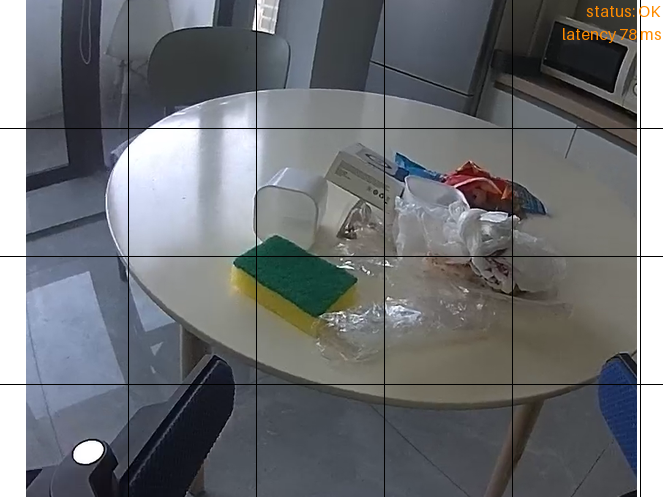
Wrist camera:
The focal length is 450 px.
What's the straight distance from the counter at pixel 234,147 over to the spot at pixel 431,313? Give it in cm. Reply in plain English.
The distance is about 37.3 cm.

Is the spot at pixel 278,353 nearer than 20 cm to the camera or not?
no

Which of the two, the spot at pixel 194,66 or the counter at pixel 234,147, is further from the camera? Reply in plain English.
The spot at pixel 194,66, by depth.

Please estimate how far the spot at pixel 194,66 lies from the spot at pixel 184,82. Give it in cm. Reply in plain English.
I get 5.6 cm.

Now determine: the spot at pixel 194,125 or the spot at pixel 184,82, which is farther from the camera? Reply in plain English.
The spot at pixel 184,82 is the more distant one.

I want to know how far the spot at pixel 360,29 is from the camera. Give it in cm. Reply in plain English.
It's 166.9 cm away.

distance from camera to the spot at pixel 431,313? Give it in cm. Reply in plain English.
Around 31.2 cm.

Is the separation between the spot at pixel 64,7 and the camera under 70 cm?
no

